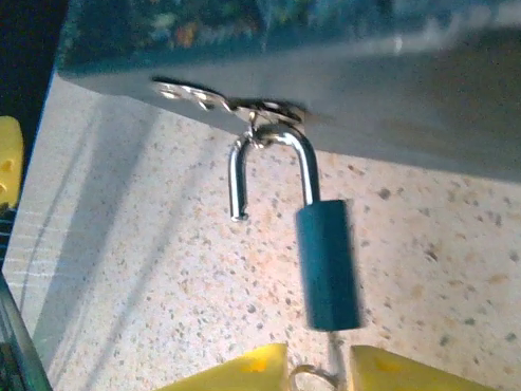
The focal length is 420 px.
Query: Compute the left/right, up/down and forward/back components of the move to the padlock at (323, 229), in the hand frame. I need it in m.
Result: Right by 0.000m / up by 0.035m / forward by 0.000m.
